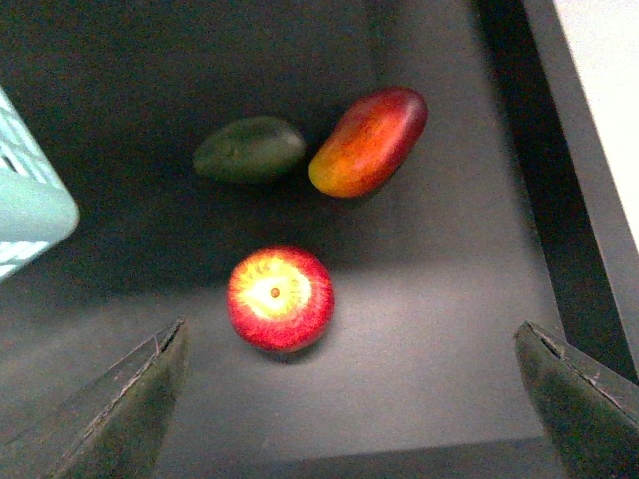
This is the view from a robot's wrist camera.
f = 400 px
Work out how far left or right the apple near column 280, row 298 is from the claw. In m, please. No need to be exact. 0.04 metres to the left
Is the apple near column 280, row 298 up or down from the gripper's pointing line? down
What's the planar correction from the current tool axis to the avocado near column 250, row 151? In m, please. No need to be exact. 0.07 metres to the left; 0.03 metres down
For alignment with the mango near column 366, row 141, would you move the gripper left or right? right
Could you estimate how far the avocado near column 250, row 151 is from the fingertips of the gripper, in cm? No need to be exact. 26 centimetres
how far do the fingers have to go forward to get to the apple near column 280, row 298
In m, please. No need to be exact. 0.14 metres
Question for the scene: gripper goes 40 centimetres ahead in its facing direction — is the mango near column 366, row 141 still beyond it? nope
